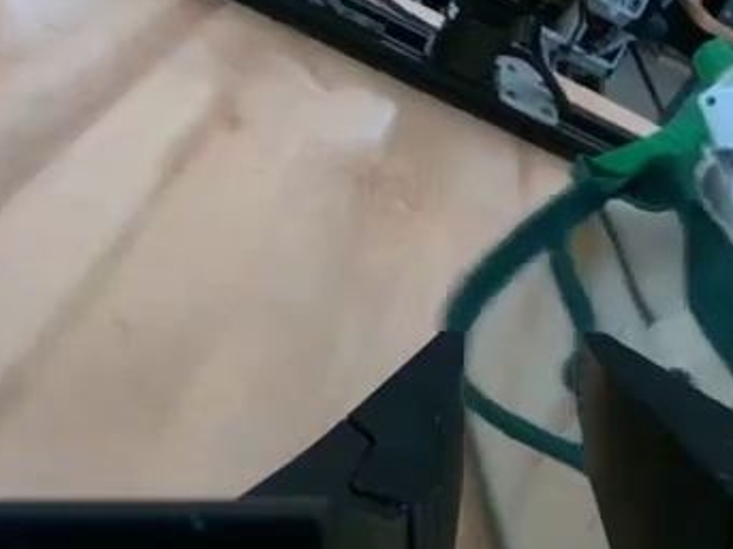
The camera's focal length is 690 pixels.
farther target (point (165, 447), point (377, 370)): Point (377, 370)
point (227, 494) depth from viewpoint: 23.4 centimeters
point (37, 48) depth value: 36.8 centimeters
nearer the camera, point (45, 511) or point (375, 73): Point (45, 511)
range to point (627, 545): 8.2 centimeters
